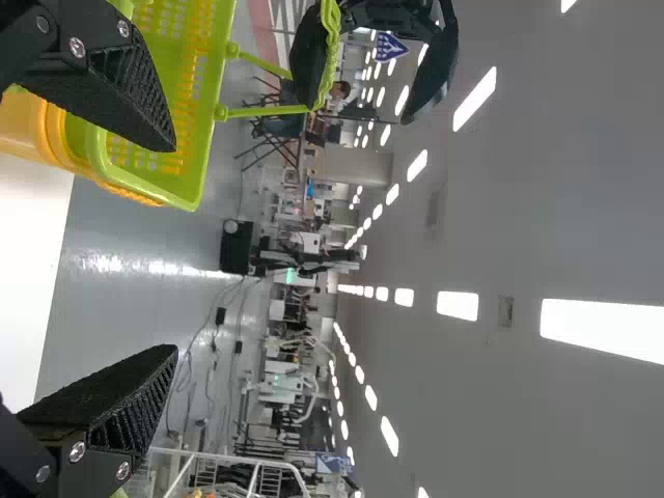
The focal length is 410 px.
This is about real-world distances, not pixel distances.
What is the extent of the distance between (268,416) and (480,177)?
22.327 ft

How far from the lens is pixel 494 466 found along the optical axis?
3351 millimetres

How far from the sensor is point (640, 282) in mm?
2093

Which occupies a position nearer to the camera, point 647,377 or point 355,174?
point 647,377

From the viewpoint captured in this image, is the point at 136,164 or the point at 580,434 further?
the point at 580,434

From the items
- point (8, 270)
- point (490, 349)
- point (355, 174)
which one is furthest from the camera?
point (355, 174)

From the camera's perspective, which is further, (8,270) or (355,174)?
(355,174)

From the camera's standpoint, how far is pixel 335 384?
9.255 meters

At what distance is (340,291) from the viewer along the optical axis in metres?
9.377

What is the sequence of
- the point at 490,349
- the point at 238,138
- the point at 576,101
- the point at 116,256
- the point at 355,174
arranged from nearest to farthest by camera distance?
the point at 116,256 → the point at 576,101 → the point at 490,349 → the point at 238,138 → the point at 355,174

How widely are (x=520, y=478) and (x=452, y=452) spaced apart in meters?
1.350

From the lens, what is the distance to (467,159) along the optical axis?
4.836 metres

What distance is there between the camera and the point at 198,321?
3.944 m

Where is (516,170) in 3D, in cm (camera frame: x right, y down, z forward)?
(159.8, -67.9, 362.7)

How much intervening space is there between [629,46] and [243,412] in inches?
286.88

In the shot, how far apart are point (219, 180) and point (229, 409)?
3748 millimetres

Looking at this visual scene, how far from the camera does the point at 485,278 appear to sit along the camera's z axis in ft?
13.084

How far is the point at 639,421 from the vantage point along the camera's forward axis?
1.992 m

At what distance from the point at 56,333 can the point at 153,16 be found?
1.713m

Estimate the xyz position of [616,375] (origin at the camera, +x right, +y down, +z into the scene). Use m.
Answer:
(1.502, 0.691, 2.171)

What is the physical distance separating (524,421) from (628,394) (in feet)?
3.460

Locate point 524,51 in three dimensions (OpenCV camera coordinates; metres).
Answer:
(1.732, -1.808, 3.740)

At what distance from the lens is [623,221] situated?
227.5cm
